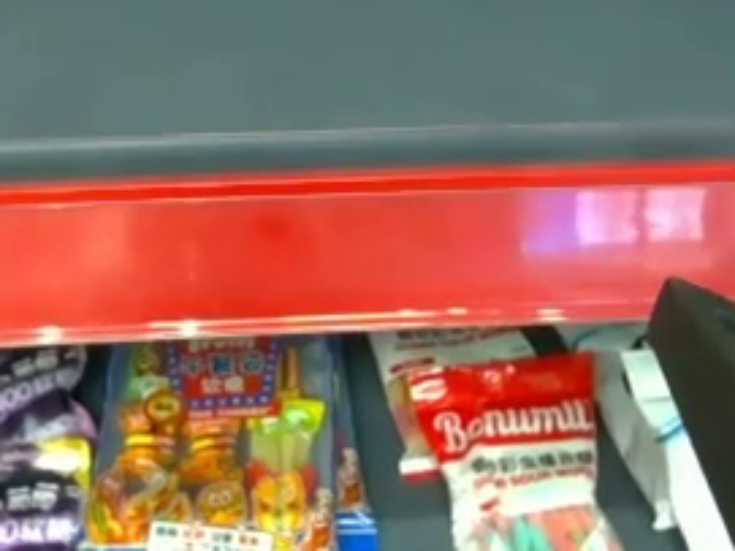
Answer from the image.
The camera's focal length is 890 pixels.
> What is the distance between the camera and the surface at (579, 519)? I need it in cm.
54.2 centimeters.
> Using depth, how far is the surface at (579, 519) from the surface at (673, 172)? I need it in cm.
37.7 centimeters.
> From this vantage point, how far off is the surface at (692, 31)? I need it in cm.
24.0 centimeters.
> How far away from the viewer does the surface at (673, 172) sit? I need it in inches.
8.2 inches.
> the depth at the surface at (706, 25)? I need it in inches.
9.5 inches.
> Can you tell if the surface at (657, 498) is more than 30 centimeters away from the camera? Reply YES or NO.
YES.
